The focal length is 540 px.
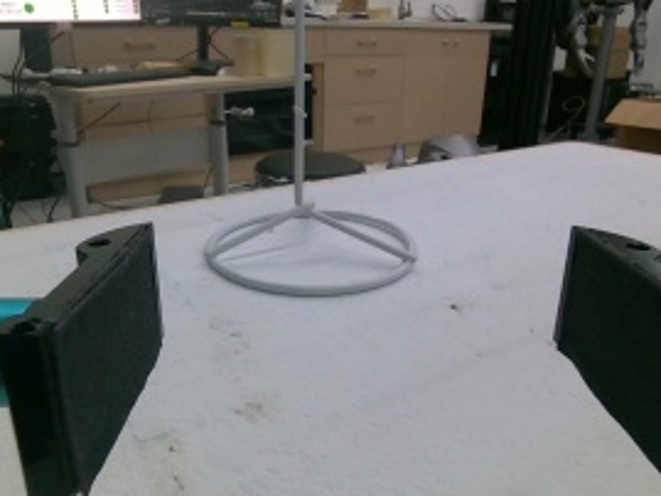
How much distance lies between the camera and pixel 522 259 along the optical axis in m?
0.347

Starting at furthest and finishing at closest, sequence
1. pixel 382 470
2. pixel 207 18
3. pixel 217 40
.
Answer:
pixel 217 40, pixel 207 18, pixel 382 470

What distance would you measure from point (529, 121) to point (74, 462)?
1602mm

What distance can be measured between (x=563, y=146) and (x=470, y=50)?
3061 millimetres

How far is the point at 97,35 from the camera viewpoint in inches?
88.49

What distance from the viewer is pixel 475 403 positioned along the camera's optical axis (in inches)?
8.37

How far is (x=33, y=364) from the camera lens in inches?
2.49

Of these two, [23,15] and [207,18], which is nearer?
[23,15]

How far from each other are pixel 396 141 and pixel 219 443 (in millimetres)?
3298

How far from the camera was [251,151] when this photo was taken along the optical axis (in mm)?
2860

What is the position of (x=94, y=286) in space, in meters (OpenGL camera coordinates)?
(-0.034, -0.005, -0.076)

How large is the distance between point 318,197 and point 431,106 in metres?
3.155

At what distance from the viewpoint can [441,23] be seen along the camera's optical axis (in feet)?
10.717

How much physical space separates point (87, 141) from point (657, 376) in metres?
1.905

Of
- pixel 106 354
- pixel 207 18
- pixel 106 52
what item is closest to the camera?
pixel 106 354

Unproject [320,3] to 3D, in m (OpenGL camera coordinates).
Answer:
(-0.061, 1.457, -3.122)

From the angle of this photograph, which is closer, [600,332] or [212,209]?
[600,332]

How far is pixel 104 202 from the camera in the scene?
251.0 cm

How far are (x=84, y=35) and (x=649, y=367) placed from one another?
2.591 m

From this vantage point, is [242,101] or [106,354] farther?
[242,101]

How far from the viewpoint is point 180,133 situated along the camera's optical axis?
1979 mm

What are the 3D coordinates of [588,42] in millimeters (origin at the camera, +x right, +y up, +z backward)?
(1684, 1344, -3501)

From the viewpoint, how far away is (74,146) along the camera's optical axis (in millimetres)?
1665
